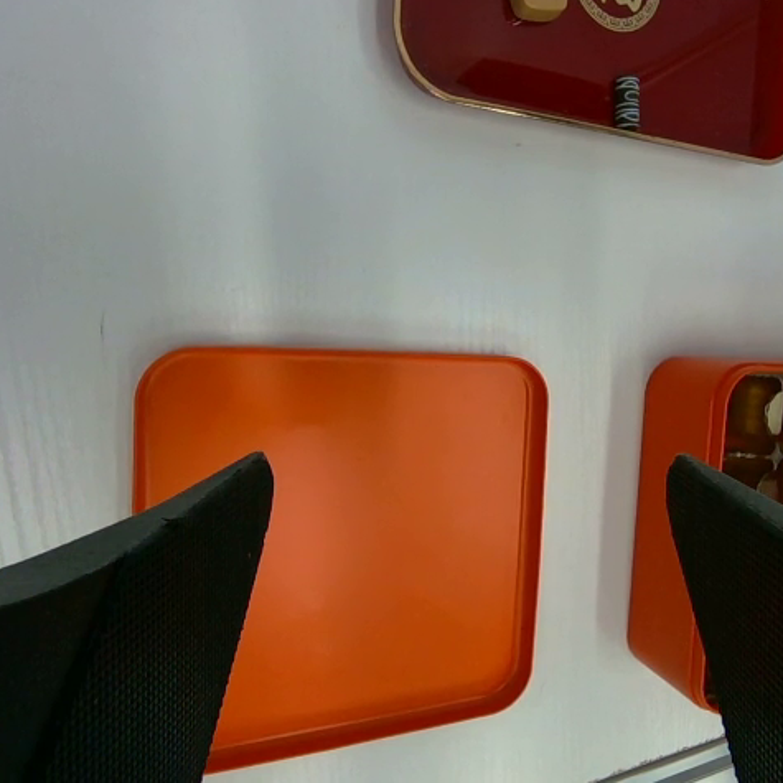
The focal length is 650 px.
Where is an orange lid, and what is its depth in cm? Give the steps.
Pixel: (391, 617)
Edges: (334, 745), (342, 352)
Size in the image = sqrt((342 - 334)**2 + (745 - 352)**2) = 393 px
Physical size ~ 18.6 cm
Depth = focal length * physical size / size in the image = 650 * 18.6 / 393 = 30.8 cm
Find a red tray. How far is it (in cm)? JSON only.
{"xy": [717, 58], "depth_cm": 35.7}
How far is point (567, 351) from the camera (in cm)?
33.9
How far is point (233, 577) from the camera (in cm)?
12.5
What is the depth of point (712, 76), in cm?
35.6
